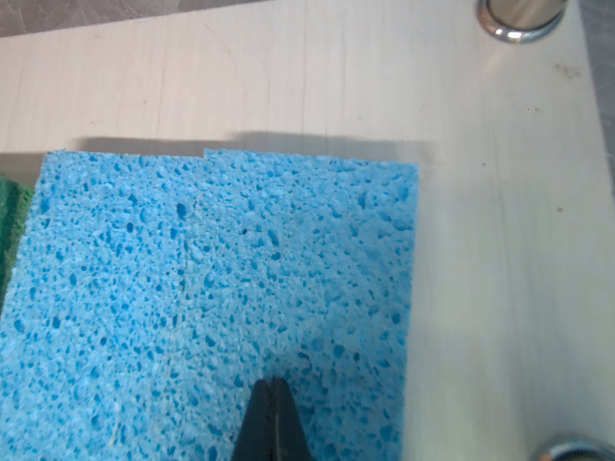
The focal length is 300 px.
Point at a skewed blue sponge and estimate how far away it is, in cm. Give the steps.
Pixel: (214, 273)
Opposite edges: (2, 315), (404, 341)
Span in the image = √((404 − 2)² + (341 − 315)²) = 403 px
Physical span ≈ 14.7 cm
Distance = focal length × physical span / span in the image = 300 × 14.7 / 403 = 10.9 cm
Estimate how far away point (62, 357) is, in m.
0.115
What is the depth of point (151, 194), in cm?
12.5
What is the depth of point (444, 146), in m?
0.117
